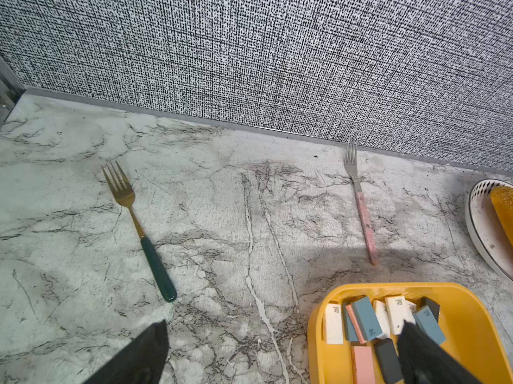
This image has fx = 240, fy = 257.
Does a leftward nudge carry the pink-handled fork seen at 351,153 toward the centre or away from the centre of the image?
toward the centre
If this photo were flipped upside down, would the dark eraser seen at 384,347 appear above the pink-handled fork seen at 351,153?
yes
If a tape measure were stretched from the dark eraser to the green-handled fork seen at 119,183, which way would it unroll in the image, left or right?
left
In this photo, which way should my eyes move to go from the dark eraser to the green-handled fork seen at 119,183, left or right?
left
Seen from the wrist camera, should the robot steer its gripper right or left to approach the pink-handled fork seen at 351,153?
right
